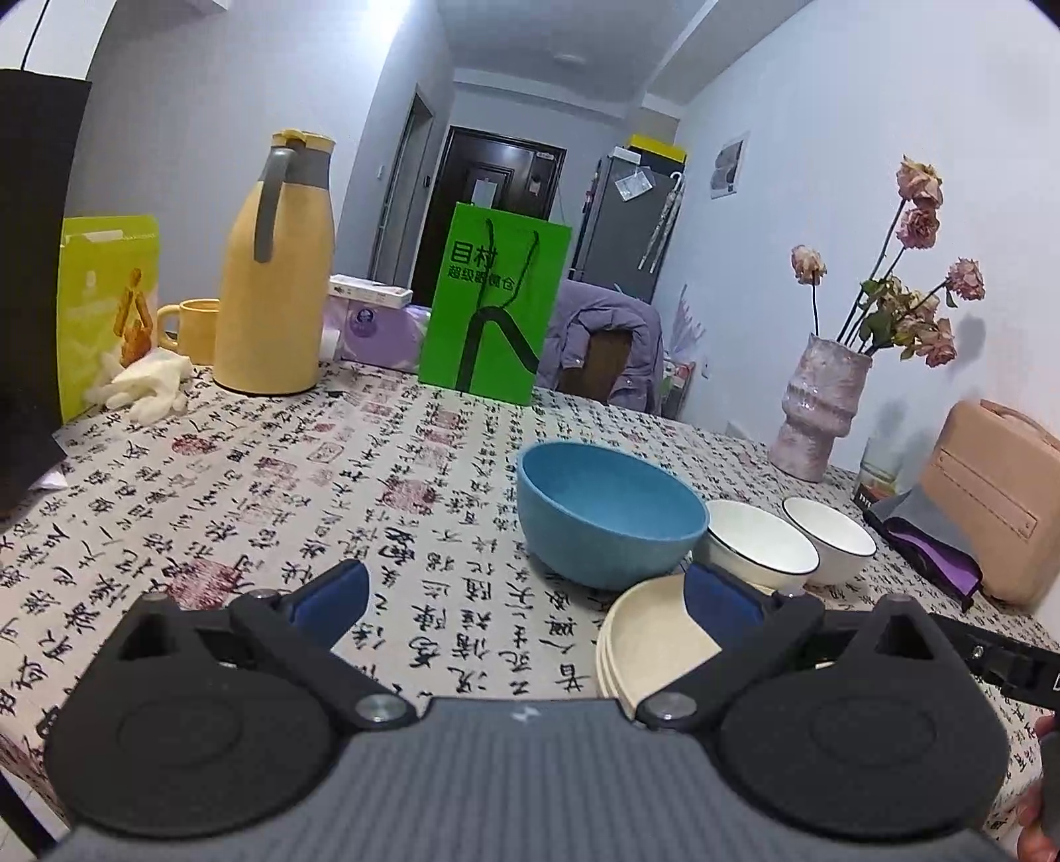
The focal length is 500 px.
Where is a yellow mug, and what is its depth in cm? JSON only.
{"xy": [197, 333], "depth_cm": 56.5}
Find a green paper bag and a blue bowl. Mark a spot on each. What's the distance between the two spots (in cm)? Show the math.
Green paper bag: pixel (502, 264), depth: about 68.8 cm
Blue bowl: pixel (642, 513), depth: about 42.3 cm
Offset across the image: about 34.7 cm
Depth offset = 68.8 - 42.3 = 26.5 cm
Total distance = sqrt(offset across the image^2 + depth offset^2) = sqrt(34.7^2 + 26.5^2) = 43.7 cm
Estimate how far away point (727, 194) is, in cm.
221.6
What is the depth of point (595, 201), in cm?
307.4
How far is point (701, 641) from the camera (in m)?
0.306
